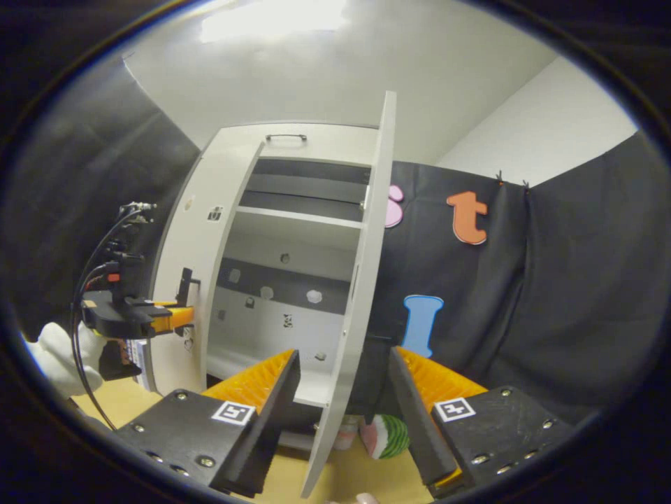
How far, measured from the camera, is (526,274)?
670 millimetres

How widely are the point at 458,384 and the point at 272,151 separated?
23.07 inches

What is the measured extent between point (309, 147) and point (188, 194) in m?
0.334

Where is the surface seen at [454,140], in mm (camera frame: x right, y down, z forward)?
(1077, -1170, 1602)

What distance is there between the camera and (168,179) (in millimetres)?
842

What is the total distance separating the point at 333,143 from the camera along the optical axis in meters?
0.483

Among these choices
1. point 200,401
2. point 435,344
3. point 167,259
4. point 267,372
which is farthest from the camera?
point 435,344

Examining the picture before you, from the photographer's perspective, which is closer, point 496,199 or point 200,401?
point 200,401

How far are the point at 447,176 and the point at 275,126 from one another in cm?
79.9

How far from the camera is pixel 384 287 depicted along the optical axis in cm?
82.8

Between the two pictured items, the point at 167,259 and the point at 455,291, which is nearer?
the point at 167,259

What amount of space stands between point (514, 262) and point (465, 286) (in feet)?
0.841

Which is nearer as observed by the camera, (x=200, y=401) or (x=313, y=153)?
(x=200, y=401)

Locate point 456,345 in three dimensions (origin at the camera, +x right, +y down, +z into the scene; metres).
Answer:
(0.469, 0.412, 0.713)

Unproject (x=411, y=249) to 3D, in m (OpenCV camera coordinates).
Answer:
(0.300, -0.012, 0.849)

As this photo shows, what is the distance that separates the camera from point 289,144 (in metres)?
0.494

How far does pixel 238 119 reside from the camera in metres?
1.506

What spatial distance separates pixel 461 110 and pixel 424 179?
110.8cm

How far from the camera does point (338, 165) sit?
1.565 feet

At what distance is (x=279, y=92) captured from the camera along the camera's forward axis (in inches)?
48.32

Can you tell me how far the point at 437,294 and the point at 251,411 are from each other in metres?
0.849

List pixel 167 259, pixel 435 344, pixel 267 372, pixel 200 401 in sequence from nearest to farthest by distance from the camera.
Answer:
pixel 200 401 → pixel 267 372 → pixel 167 259 → pixel 435 344

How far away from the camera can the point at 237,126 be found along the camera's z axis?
54.2 cm
